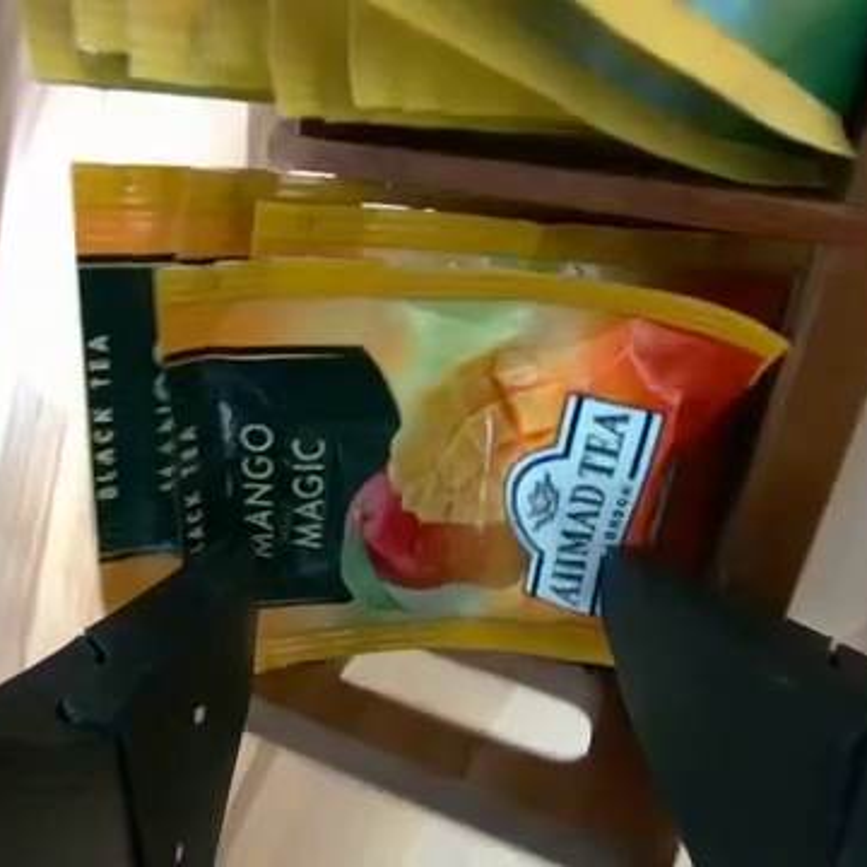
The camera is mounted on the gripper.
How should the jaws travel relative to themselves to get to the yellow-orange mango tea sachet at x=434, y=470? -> 2 millimetres to the left, 18 millimetres up, 4 millimetres back
